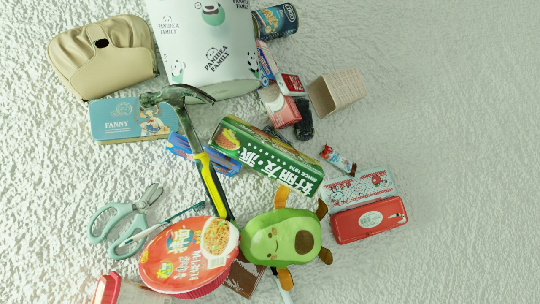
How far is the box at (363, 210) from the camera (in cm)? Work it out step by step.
Edge pixels: (330, 223), (401, 199)
Real span ~ 18.2 cm
Apparent span = sqrt((401 - 330)**2 + (223 - 199)**2) = 75 px
Focal length ~ 390 px
Distance from the camera = focal length * real span / apparent span = 390 * 18.2 / 75 = 94.6 cm
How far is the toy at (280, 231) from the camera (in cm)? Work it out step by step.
Edge pixels: (321, 199), (262, 266)
Real span ~ 18.8 cm
Apparent span = sqrt((321 - 262)**2 + (266 - 199)**2) = 89 px
Distance from the camera = focal length * real span / apparent span = 390 * 18.8 / 89 = 82.4 cm
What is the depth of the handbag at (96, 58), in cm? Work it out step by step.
Edge pixels: (56, 73), (154, 40)
Real span ~ 20.9 cm
Apparent span = sqrt((154 - 56)**2 + (73 - 40)**2) = 103 px
Distance from the camera = focal length * real span / apparent span = 390 * 20.9 / 103 = 79.1 cm
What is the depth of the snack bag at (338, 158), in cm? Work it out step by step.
Edge pixels: (321, 151), (355, 173)
Real span ~ 9.8 cm
Apparent span = sqrt((355 - 321)**2 + (173 - 151)**2) = 40 px
Distance from the camera = focal length * real span / apparent span = 390 * 9.8 / 40 = 95.6 cm
